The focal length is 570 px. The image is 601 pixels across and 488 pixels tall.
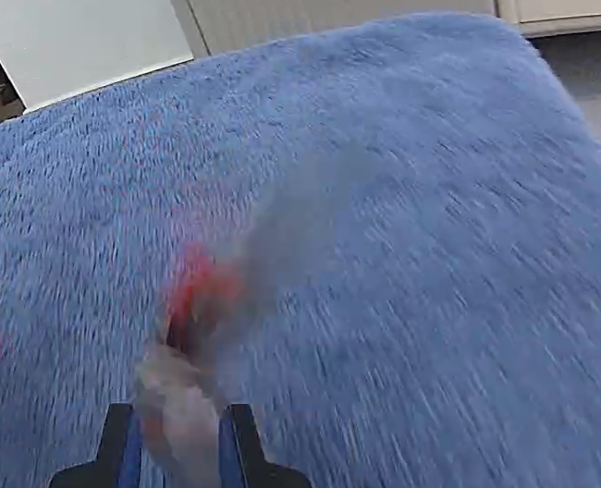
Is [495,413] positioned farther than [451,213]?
No

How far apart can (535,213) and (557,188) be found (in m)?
0.018

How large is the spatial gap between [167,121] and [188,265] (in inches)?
4.91

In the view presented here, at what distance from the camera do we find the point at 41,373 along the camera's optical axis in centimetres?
19.7

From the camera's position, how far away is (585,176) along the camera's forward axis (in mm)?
206

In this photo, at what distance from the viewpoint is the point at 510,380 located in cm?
15.5

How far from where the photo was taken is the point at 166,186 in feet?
0.876

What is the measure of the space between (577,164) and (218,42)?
0.962 metres

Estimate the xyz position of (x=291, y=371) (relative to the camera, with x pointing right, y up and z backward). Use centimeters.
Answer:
(-0.2, -4.0, -17.5)

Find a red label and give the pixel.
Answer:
(197, 366)

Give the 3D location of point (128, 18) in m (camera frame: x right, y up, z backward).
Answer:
(-0.410, 0.577, -1.305)

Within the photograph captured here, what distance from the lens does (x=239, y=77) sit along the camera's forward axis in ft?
1.080

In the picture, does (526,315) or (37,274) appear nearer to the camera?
(526,315)

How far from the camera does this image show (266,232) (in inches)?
8.86

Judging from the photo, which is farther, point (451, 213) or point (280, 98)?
point (280, 98)

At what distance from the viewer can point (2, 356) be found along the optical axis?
20.9 centimetres

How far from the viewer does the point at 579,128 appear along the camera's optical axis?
0.230 metres

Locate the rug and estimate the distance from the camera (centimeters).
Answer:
[465, 283], 18.5 centimeters

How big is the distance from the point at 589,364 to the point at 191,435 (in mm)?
117
